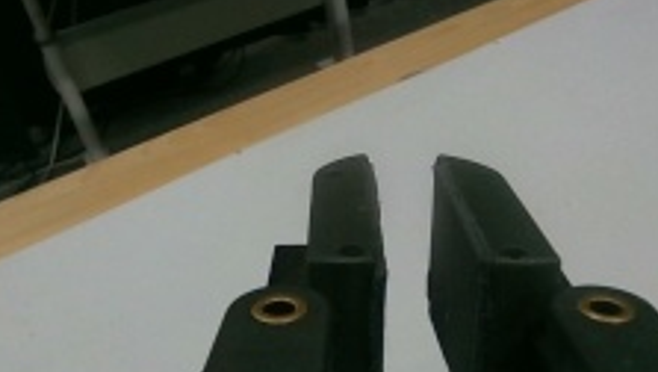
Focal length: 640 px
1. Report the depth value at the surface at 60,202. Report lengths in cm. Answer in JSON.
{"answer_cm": 41.2}
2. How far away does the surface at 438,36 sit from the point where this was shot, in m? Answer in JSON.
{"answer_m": 0.534}
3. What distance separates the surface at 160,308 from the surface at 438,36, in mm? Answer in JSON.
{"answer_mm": 348}
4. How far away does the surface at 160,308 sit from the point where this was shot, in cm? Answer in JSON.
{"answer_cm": 28.2}
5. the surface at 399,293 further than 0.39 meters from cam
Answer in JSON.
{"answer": false}
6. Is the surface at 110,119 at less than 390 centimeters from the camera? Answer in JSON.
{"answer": true}
